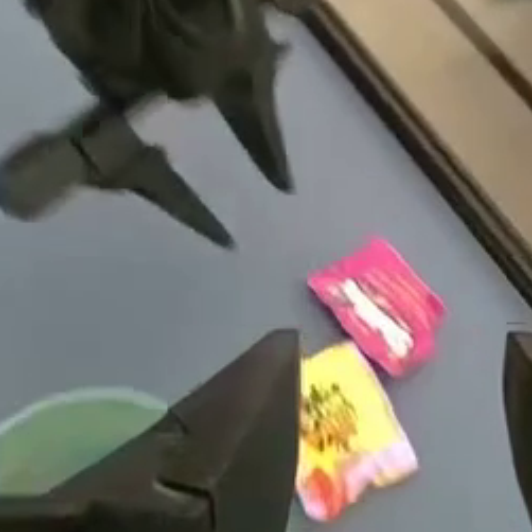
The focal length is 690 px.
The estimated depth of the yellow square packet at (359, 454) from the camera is 38.9 centimeters.
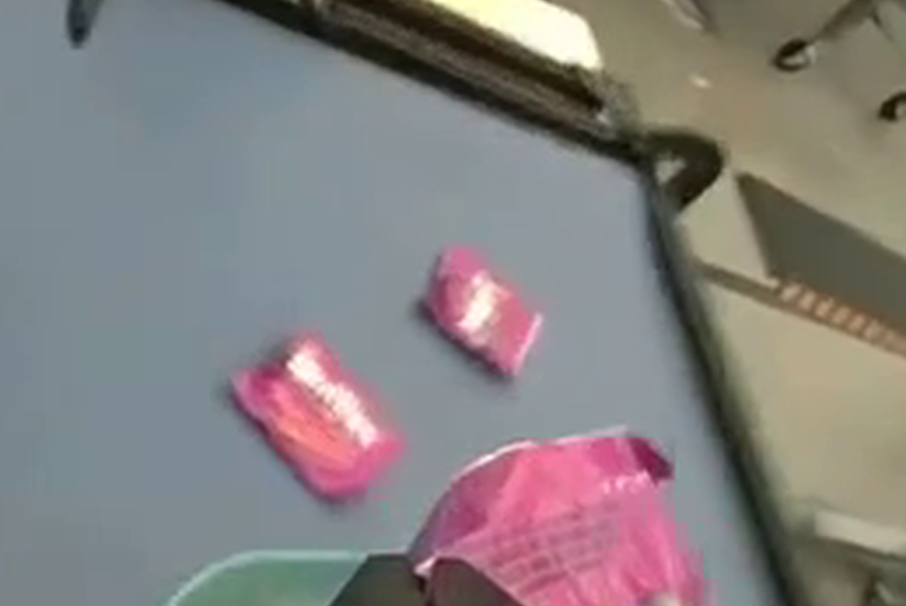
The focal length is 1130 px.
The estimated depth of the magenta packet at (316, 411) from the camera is 54.9 centimeters.
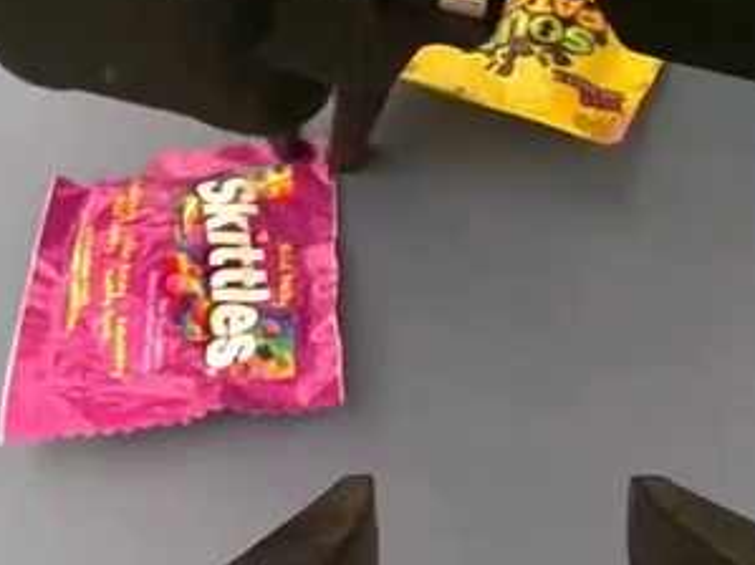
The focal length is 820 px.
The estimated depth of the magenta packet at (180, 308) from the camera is 19.1 centimeters.
